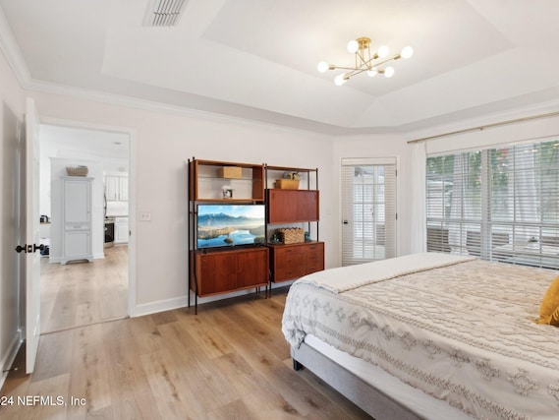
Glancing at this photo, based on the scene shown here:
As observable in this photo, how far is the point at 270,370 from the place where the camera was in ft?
7.51

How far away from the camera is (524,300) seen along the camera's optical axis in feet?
5.78

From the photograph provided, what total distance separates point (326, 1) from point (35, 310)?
3.46 meters

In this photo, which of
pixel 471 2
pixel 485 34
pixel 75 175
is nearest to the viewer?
pixel 471 2

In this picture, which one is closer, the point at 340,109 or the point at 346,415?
the point at 346,415

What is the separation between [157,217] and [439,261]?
315 cm

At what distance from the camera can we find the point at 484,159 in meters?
3.98

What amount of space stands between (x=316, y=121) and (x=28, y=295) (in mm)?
3683

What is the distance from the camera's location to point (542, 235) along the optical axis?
3453 mm

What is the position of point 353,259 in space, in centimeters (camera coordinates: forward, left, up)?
(514, -131, -87)

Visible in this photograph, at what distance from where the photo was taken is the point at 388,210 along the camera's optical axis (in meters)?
4.97

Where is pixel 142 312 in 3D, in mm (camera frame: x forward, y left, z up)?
(3493, 1582, -1188)

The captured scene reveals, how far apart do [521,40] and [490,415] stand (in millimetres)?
3127

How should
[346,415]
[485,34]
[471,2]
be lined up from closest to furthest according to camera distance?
[346,415] → [471,2] → [485,34]

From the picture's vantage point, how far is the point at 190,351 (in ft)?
8.60

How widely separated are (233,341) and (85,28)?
9.28 ft

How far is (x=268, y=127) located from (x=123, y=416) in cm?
367

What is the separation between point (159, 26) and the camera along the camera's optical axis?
8.03 ft

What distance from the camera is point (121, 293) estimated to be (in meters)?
4.30

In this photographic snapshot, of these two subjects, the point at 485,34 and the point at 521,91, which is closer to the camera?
the point at 485,34

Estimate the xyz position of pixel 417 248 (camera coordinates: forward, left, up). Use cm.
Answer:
(459, -219, -61)

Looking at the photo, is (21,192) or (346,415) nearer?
(346,415)

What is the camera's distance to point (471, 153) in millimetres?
4134
